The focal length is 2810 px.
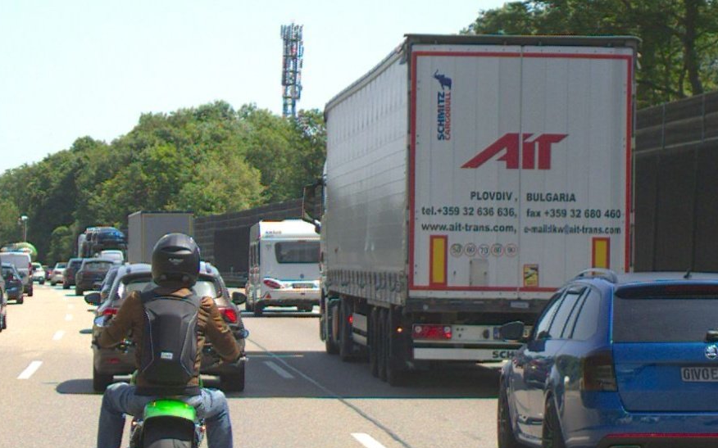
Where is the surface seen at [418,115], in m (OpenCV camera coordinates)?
(0.70, -1.29, 33.43)

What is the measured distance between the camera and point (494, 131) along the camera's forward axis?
3106 centimetres

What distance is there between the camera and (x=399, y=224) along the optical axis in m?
36.1

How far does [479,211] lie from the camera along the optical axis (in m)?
31.0

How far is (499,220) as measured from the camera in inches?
1223

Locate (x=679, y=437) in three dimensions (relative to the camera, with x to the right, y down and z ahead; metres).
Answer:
(1.96, 1.30, 17.25)

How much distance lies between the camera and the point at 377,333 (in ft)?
136

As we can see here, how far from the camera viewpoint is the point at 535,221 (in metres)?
31.1

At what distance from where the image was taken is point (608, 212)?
31.2 m

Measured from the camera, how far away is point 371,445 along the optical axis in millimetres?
23276

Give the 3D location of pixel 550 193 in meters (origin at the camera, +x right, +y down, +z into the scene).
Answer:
(2.11, -0.33, 31.15)

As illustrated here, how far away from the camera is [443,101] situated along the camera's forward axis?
31189 mm
